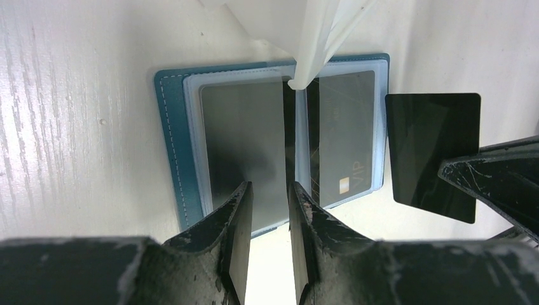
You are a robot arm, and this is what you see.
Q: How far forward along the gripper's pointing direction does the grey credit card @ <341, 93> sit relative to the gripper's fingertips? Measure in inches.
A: 2.2 in
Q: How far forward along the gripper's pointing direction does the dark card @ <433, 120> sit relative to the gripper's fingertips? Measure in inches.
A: 1.5 in
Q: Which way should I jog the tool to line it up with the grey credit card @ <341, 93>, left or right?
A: Right
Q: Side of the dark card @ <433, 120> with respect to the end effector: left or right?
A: Right
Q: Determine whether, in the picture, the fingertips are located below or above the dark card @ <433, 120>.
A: Below
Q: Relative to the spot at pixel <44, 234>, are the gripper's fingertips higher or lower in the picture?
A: Higher
